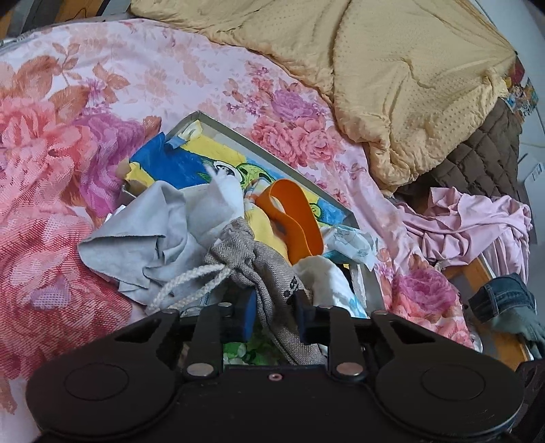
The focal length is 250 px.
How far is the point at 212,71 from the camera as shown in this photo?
482mm

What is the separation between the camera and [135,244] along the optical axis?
14.6cm

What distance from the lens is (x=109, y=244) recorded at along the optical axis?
0.137 meters

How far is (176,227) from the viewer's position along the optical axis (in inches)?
6.32

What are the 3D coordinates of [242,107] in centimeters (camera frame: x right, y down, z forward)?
(-7.1, -27.7, 50.0)

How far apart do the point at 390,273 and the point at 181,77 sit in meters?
0.570

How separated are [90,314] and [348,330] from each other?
0.151 metres

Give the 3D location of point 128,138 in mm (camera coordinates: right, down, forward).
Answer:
(-157, -104, 226)

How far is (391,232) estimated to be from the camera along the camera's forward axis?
1.709 feet

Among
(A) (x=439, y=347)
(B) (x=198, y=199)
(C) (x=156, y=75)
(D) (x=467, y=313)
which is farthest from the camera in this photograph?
(D) (x=467, y=313)

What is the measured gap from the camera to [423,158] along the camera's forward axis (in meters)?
0.667

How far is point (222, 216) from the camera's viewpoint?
6.51 inches

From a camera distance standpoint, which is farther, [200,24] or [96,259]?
[200,24]

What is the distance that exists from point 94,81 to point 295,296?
0.316 m

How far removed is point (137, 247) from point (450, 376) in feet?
0.558

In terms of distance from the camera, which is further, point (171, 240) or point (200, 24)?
point (200, 24)

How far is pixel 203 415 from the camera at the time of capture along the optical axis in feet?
0.142
